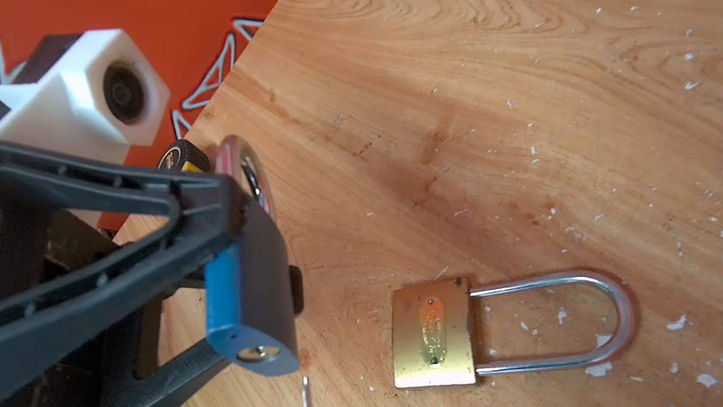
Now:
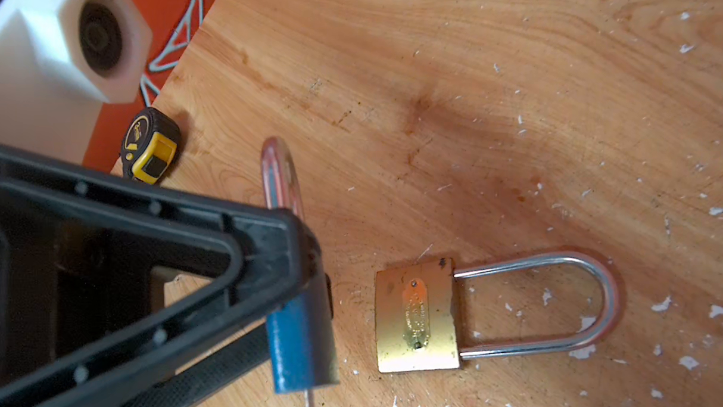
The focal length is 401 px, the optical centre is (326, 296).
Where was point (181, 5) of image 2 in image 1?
[215, 51]
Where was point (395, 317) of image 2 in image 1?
[411, 334]
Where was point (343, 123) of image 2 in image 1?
[364, 154]
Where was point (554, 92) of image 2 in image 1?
[566, 125]
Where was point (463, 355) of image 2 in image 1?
[479, 371]
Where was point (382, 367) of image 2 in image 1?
[398, 383]
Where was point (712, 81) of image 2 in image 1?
[717, 114]
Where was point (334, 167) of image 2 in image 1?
[355, 194]
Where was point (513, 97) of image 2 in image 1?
[526, 130]
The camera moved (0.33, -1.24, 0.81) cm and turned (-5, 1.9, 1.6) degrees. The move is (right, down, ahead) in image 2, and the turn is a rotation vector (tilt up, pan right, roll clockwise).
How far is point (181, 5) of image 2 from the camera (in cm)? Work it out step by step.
Same point in image 1: (215, 51)
Lens distortion: small, but non-square pixels can throw off triangulation
Depth by eye ≈ 48.0 cm
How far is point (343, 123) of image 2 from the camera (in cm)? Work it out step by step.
Same point in image 1: (364, 154)
Lens distortion: small, but non-square pixels can throw off triangulation
Depth by eye ≈ 30.1 cm
